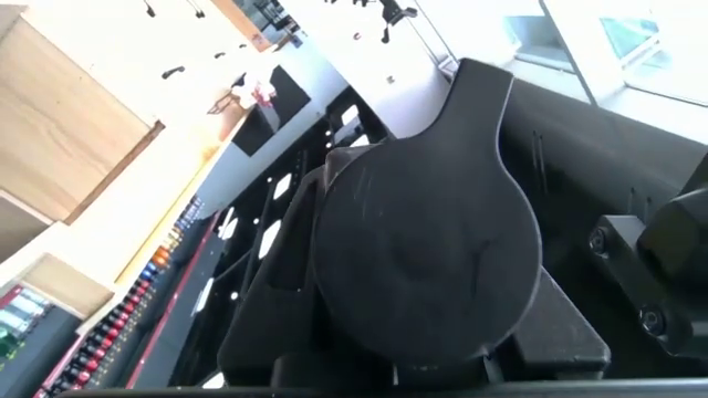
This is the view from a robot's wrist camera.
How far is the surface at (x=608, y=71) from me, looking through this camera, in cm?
247.4

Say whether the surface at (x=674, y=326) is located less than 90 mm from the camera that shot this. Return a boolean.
false

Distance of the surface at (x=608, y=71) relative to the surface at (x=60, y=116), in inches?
119.0

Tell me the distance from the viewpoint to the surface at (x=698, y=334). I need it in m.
0.183

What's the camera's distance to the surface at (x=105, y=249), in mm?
907

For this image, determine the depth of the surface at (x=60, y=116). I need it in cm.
64.3

